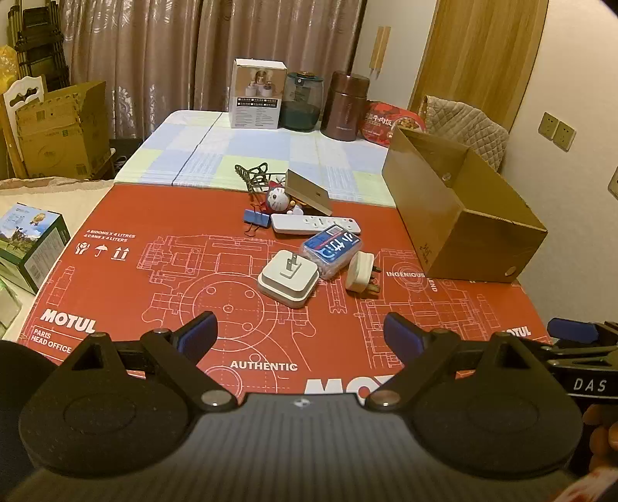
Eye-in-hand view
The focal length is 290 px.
### How far off is the brown flask seen at <346, 105> from whoever took this picture? Reply in plain English.
The depth of the brown flask seen at <346, 105> is 720 millimeters.

### From where this photo was taken, how far away is the tan flat box seen at <309, 191>? Reply in plain English.
The distance from the camera to the tan flat box seen at <309, 191> is 490 millimeters.

### What's the distance to the open cardboard box seen at <459, 208> from the camera position? Reply in plain English.
The camera's distance to the open cardboard box seen at <459, 208> comes out to 340 millimeters.

### Of the padded chair seen at <464, 129> and the blue binder clip seen at <255, 218>, which lies nearer to the camera? Reply in plain English.
For the padded chair seen at <464, 129> versus the blue binder clip seen at <255, 218>, closer to the camera is the blue binder clip.

### How far off is the white square charger seen at <287, 278> from whoever took this picture? Reply in plain English.
Relative to the camera, the white square charger seen at <287, 278> sits at a depth of 341 millimeters.

### I need to know: is the white product box seen at <256, 95> nearer the camera than the red Motul mat seen at <155, 277> is? (Y/N)
N.

